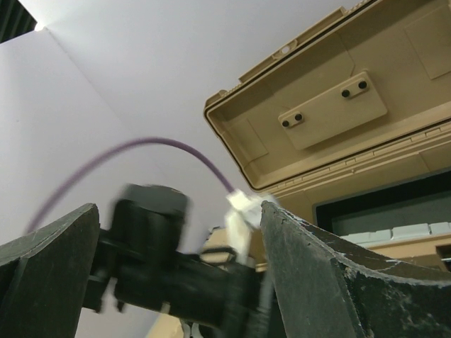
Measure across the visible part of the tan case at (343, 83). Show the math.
Physical span ≈ 29.9 cm
Endpoints: (320, 22), (383, 185)
Apparent span = √((383 − 320)² + (185 − 22)²) = 175 px
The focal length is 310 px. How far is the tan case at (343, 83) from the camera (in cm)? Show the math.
Depth = focal length × physical span ÷ apparent span = 310 × 29.9 ÷ 175 = 53.0 cm
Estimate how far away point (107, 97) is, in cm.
105.7
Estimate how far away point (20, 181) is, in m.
0.85
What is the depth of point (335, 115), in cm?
56.3
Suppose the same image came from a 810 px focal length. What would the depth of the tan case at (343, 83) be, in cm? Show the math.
Depth = focal length × physical span ÷ apparent span = 810 × 29.9 ÷ 175 = 138.4 cm
